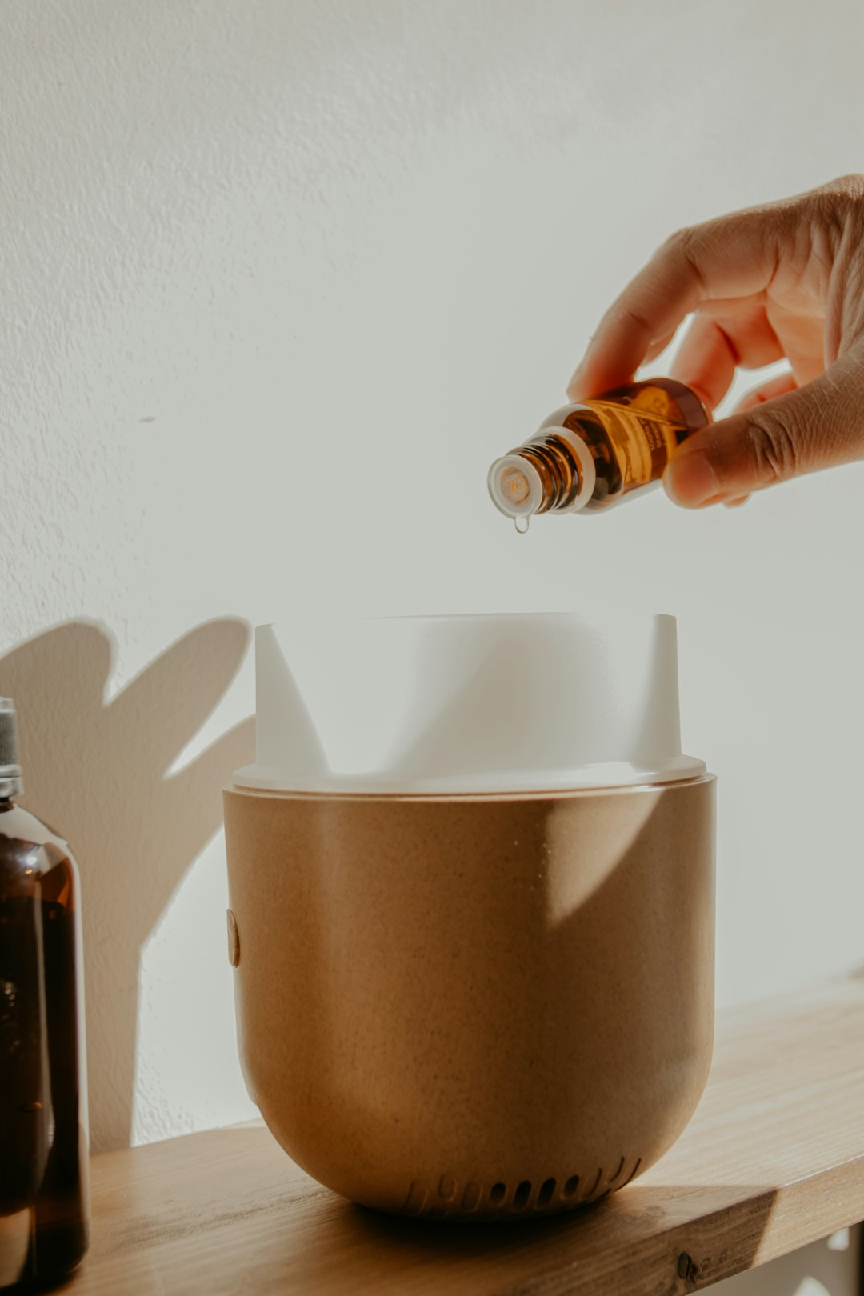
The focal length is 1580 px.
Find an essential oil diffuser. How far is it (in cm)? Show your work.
Location: (474, 910)
Edges: (464, 620), (485, 1216)
Apparent span = sqrt((485 - 464)**2 + (1216 - 620)**2) = 596 px
Real span ~ 12.5 cm
Distance from the camera = focal length * real span / apparent span = 1580 * 12.5 / 596 = 33.1 cm
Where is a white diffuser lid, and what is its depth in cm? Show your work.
Location: (468, 702)
Edges: (258, 710), (674, 698)
Apparent span = sqrt((674 - 258)**2 + (710 - 698)**2) = 416 px
Real span ~ 8.8 cm
Distance from the camera = focal length * real span / apparent span = 1580 * 8.8 / 416 = 33.4 cm
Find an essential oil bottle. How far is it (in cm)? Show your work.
Location: (598, 451)
Edges: (494, 501), (698, 399)
Apparent span = sqrt((698 - 494)**2 + (501 - 399)**2) = 228 px
Real span ~ 5.9 cm
Distance from the camera = focal length * real span / apparent span = 1580 * 5.9 / 228 = 40.9 cm
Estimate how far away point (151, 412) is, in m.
0.403
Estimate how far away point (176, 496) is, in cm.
40.7
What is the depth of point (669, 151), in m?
0.502
